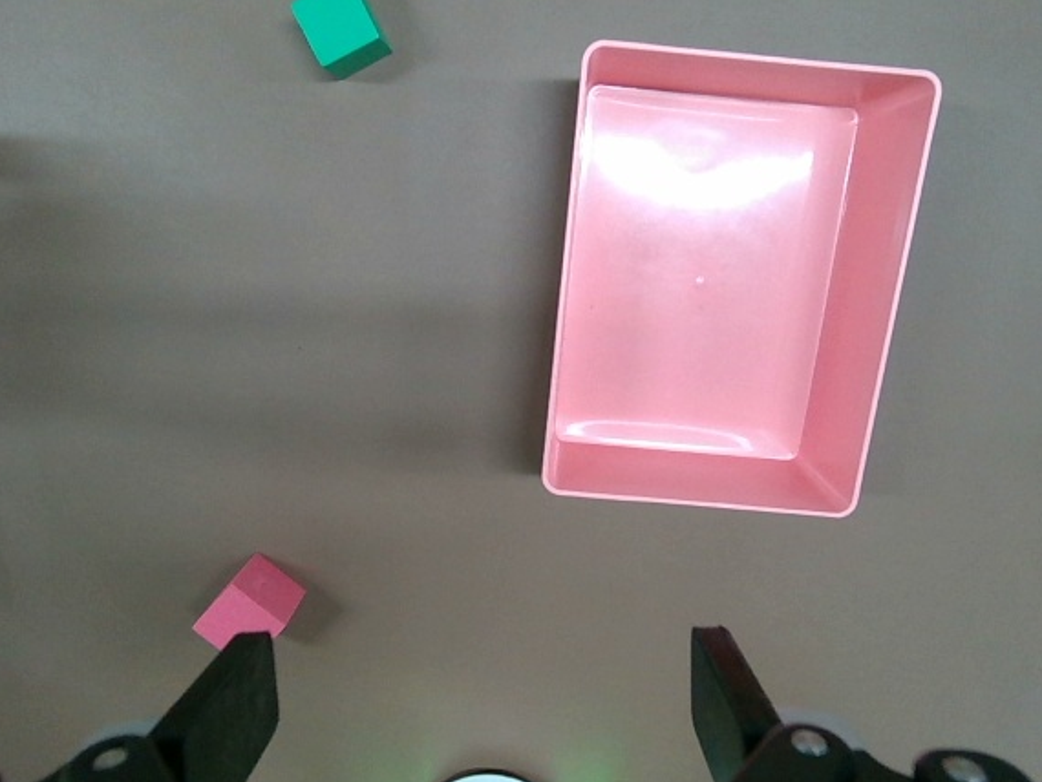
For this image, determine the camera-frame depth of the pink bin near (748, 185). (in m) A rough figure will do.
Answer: 0.58 m
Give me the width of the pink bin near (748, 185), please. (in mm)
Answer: 256 mm
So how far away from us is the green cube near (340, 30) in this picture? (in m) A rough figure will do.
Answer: 0.51 m
